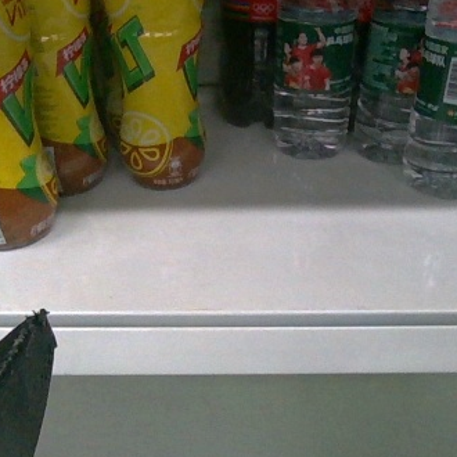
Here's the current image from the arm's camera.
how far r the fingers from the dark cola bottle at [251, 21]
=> 41.4cm
